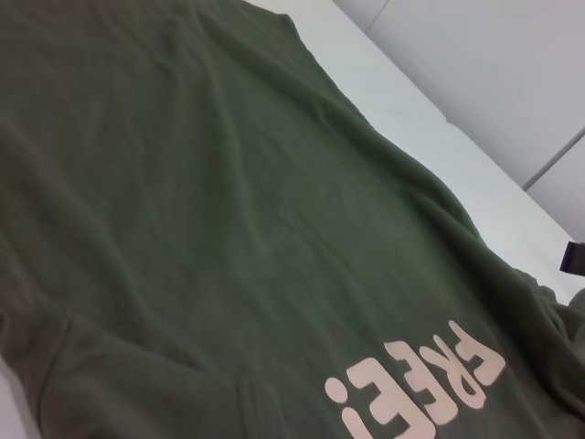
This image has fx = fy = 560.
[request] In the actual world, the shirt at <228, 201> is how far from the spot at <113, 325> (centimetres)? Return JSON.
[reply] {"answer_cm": 13.4}
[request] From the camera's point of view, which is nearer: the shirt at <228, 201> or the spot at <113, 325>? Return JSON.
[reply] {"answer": "spot at <113, 325>"}
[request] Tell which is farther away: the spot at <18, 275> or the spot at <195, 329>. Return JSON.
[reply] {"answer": "spot at <195, 329>"}
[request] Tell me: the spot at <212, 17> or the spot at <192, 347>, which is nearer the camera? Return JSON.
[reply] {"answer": "spot at <192, 347>"}
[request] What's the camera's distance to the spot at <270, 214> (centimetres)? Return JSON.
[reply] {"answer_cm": 37.2}
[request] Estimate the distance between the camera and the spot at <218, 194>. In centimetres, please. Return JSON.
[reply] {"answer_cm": 35.1}
